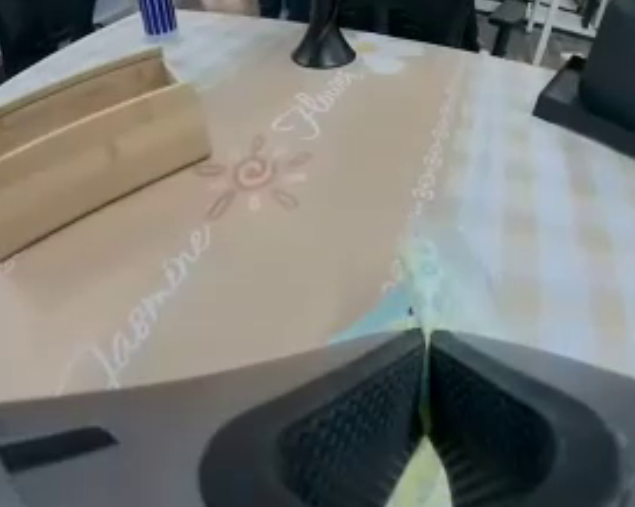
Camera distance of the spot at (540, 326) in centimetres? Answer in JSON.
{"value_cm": 21.6}
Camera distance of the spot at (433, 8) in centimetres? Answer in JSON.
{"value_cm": 59.2}
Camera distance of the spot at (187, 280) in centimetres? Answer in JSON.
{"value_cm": 27.4}
